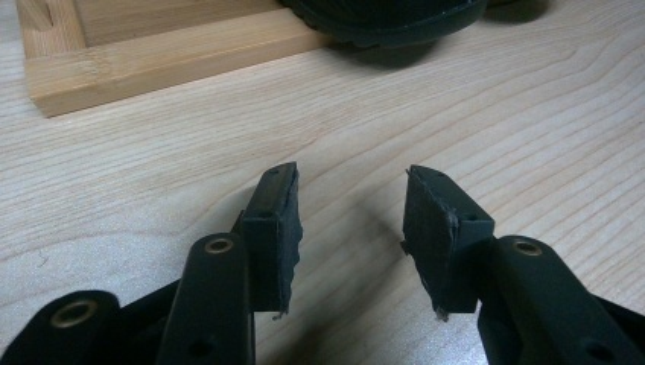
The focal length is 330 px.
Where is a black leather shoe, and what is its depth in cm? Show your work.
Location: (388, 23)
Endpoints: (308, 23), (470, 23)
Size in the image = 470 - 308 = 162 px
Real size ≈ 6.7 cm
Distance = focal length * real size / size in the image = 330 * 6.7 / 162 = 13.6 cm
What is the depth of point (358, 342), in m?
0.095
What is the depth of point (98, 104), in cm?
12.5
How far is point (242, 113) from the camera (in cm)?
13.2
